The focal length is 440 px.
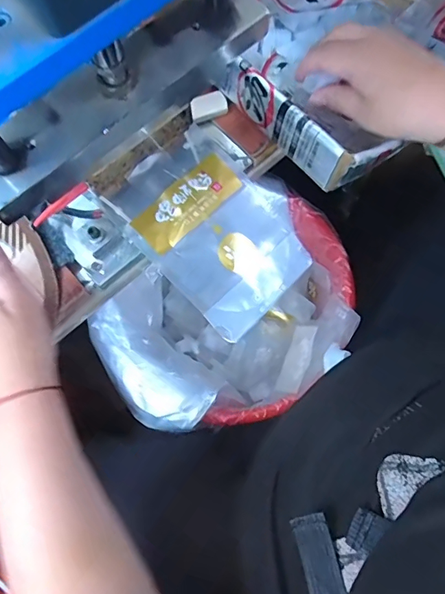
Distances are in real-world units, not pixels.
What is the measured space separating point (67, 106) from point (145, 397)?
361 millimetres

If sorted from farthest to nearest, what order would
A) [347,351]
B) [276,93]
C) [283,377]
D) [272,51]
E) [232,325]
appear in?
1. [283,377]
2. [347,351]
3. [272,51]
4. [276,93]
5. [232,325]

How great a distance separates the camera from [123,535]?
32.9 centimetres

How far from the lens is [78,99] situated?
29.2 cm

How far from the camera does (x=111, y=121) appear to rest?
0.290 metres

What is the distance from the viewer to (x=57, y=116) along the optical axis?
290mm

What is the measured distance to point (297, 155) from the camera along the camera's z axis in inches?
16.60

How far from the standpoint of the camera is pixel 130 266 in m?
0.429

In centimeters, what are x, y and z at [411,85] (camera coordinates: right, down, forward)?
(15.1, -16.9, 35.2)

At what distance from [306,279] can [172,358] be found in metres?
0.270

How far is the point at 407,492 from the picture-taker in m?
0.283

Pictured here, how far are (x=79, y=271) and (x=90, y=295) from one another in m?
0.028

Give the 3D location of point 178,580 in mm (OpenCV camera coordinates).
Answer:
(-52, 340, 530)

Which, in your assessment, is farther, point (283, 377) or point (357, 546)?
point (283, 377)

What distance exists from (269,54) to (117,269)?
27.3cm

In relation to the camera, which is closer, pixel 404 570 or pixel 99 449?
pixel 404 570

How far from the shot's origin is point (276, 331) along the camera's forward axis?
0.667 m

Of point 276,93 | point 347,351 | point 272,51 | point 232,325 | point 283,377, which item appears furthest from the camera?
point 283,377

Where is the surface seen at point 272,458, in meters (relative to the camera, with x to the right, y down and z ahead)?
(0.045, 0.144, 0.394)

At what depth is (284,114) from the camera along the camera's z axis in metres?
0.407

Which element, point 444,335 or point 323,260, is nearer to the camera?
point 444,335

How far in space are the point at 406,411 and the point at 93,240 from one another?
1.007ft

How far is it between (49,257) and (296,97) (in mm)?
296
